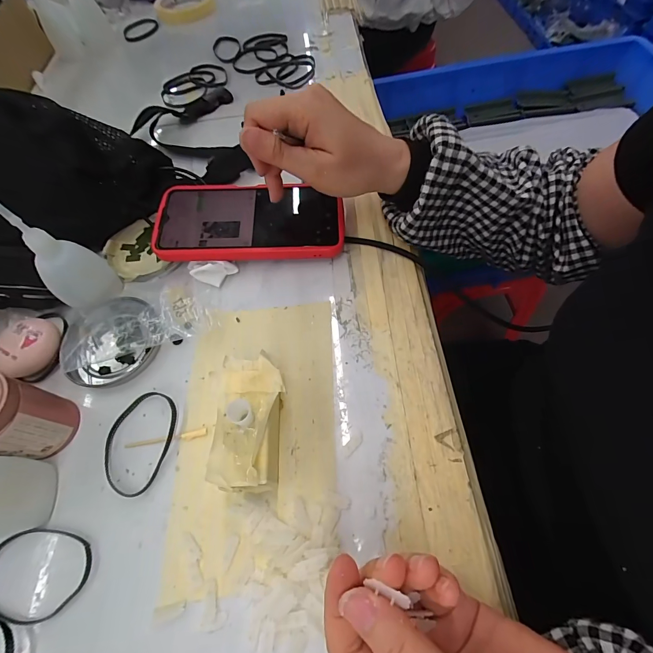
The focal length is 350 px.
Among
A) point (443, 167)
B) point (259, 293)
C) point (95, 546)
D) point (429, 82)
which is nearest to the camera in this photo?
point (95, 546)

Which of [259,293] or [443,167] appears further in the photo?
[259,293]

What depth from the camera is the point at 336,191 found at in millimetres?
268

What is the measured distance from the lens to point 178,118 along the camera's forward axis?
43.0 cm

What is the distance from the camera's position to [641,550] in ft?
1.05

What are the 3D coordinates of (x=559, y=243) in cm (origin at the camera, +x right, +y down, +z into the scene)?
(21.1, -7.5, 31.5)

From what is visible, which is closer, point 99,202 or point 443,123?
point 443,123

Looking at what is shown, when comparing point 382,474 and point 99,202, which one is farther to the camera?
point 99,202

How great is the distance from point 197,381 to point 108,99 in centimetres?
59.8

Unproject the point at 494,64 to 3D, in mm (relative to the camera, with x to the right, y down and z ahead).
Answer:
(302, -473, 627)

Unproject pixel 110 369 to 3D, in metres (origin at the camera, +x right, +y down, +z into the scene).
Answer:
(-0.174, 0.035, 0.280)

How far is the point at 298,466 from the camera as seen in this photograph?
0.769ft

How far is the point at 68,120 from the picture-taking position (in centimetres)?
31.4

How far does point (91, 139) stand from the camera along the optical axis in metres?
0.32

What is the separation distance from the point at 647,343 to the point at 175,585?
1.562 feet

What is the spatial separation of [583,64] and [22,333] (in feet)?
3.09

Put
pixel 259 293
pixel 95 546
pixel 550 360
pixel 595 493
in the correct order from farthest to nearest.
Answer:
pixel 550 360, pixel 595 493, pixel 259 293, pixel 95 546

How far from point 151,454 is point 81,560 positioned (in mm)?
69

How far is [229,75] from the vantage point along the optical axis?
483mm

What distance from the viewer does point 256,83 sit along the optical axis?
46.8 cm

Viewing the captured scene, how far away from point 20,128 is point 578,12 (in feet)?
9.11

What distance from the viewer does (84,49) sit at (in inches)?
21.69

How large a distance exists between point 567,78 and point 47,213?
0.86m
